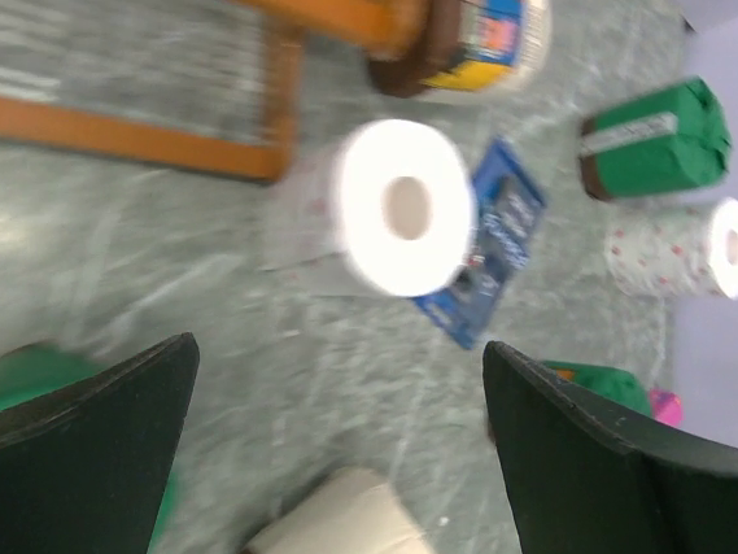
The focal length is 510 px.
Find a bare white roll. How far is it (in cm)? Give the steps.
Position in the image: (680, 249)
Opposite edges: (679, 206), (679, 296)
Size in the image = 296 - 206 = 90 px
Physical size ≈ 10.2 cm
Distance = focal length * physical size / size in the image = 510 * 10.2 / 90 = 57.8 cm
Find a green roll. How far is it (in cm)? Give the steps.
Position in the image: (663, 142)
Opposite edges: (638, 99), (667, 192)
Size in the image = sqrt((667 - 638)^2 + (192 - 99)^2) = 97 px
Physical size ≈ 10.3 cm
Distance = focal length * physical size / size in the image = 510 * 10.3 / 97 = 54.2 cm
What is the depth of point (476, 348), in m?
0.500
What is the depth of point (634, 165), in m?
0.532
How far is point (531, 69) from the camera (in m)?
0.399
